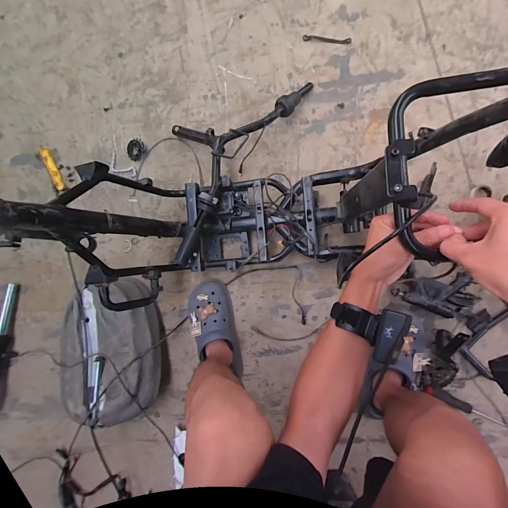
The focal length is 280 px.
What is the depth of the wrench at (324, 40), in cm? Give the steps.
Edge pixels: (302, 38), (351, 41)
True size parallel to the image plane ≈ 14.3 cm
Size in the image = √((351 − 302)² + (41 − 38)²) = 49 px
Depth = focal length × true size / size in the image = 280 × 14.3 / 49 = 81.7 cm
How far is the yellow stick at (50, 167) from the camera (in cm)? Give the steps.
Edge pixels: (42, 147), (62, 191)
True size parallel to the image plane ≈ 13.5 cm
Size in the image = √((62 − 42)² + (191 − 147)²) = 48 px
Depth = focal length × true size / size in the image = 280 × 13.5 / 48 = 78.8 cm
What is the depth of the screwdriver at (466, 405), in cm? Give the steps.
Edge pixels: (429, 386), (502, 426)
True size parallel to the image plane ≈ 19.4 cm
Size in the image = √((502 − 429)² + (426 − 386)²) = 83 px
Depth = focal length × true size / size in the image = 280 × 19.4 / 83 = 65.4 cm
